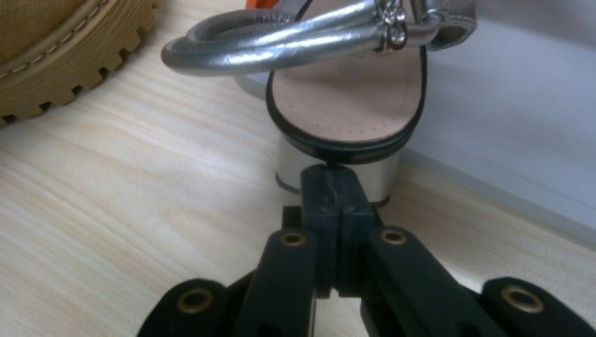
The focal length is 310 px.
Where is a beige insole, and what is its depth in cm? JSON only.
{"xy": [346, 97], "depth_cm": 9.2}
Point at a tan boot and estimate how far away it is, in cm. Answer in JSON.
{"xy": [65, 37], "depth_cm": 15.8}
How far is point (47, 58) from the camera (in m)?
0.157
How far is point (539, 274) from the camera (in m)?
0.128
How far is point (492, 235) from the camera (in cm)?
13.6
